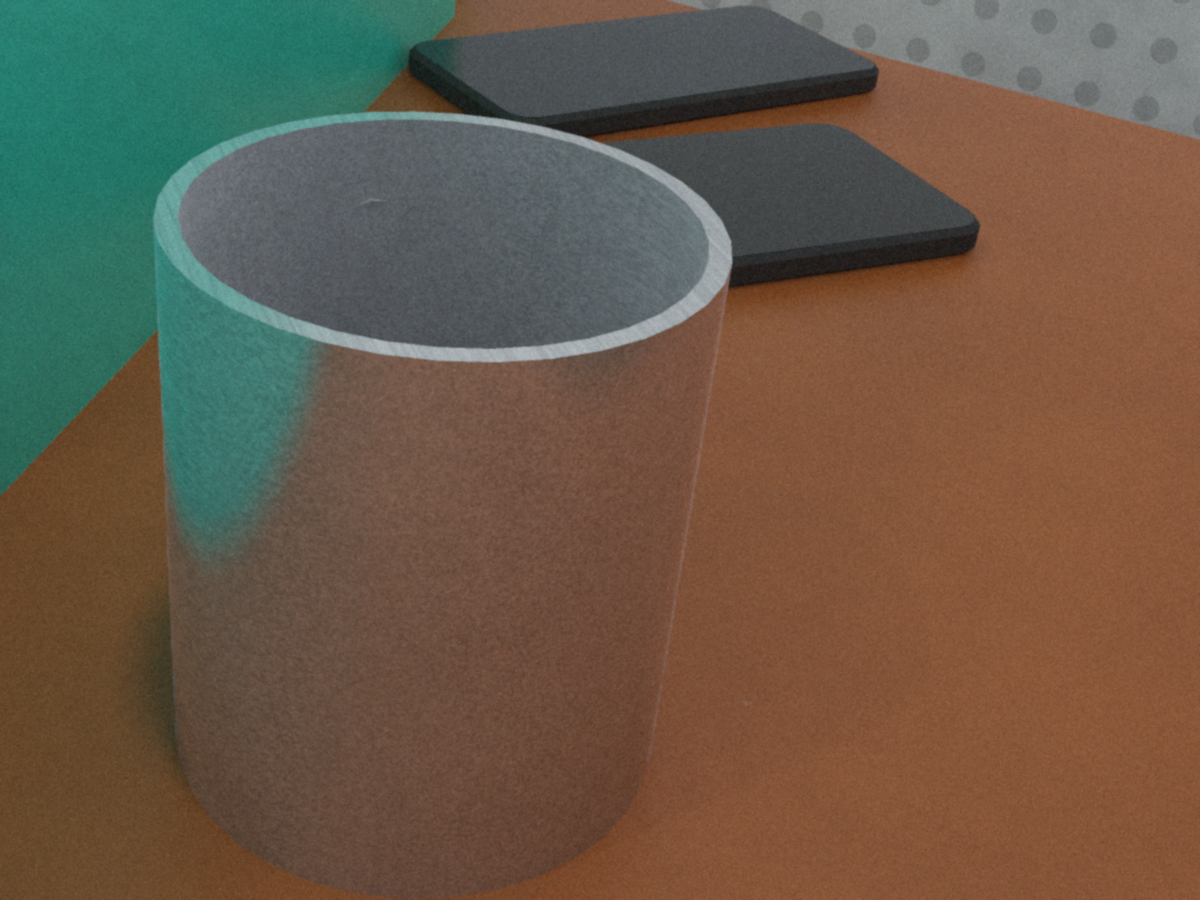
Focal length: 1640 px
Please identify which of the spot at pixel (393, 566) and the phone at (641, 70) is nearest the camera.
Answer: Going with the spot at pixel (393, 566).
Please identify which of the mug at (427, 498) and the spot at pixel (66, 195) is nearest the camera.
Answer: Going with the mug at (427, 498).
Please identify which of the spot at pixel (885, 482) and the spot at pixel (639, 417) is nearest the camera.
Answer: Going with the spot at pixel (639, 417).
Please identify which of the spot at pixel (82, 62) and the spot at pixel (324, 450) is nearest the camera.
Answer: Going with the spot at pixel (324, 450).
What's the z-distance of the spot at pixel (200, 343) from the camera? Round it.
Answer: 0.20 m or so.
